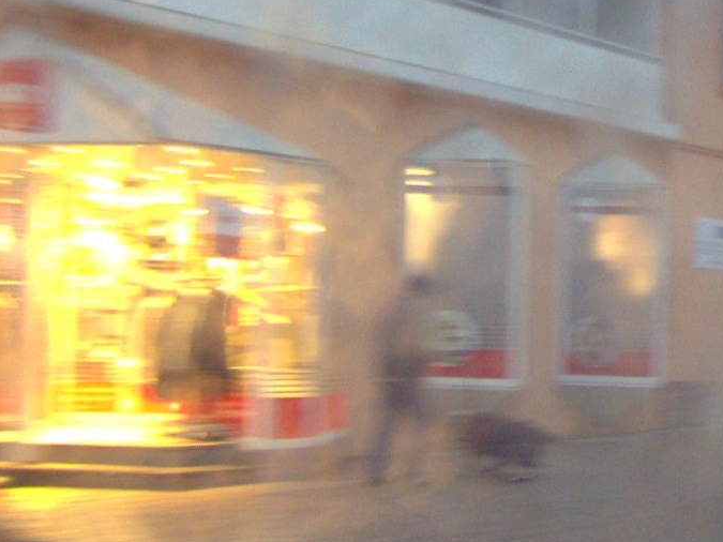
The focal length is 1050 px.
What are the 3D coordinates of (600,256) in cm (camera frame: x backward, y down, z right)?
(-1292, -18, 299)

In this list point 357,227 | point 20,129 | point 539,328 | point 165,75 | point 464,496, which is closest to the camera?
point 464,496

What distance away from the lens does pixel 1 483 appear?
9.20 m

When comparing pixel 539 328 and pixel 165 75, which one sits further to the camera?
pixel 539 328

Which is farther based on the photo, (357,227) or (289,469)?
(357,227)

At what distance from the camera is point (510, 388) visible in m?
12.6

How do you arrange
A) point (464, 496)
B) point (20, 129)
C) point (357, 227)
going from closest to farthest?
point (464, 496) → point (20, 129) → point (357, 227)

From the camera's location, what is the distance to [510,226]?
1147 cm

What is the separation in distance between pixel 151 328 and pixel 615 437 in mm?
6136

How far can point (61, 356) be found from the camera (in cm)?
1193

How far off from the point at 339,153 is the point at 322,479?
352 centimetres

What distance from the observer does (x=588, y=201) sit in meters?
13.0

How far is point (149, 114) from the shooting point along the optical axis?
9.34m

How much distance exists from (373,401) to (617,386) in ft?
15.0

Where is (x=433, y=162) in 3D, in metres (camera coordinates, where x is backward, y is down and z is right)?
(-11.67, -1.15, 0.81)

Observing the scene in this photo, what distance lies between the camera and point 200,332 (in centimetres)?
986

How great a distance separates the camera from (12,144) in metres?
9.62

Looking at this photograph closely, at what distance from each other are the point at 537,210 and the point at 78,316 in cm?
548

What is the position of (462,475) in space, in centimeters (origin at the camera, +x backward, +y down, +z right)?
(-961, 181, 94)

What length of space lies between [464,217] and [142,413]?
4.02 m

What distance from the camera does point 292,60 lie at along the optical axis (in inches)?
432

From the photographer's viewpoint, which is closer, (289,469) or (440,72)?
(289,469)

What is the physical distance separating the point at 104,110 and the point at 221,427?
294 cm
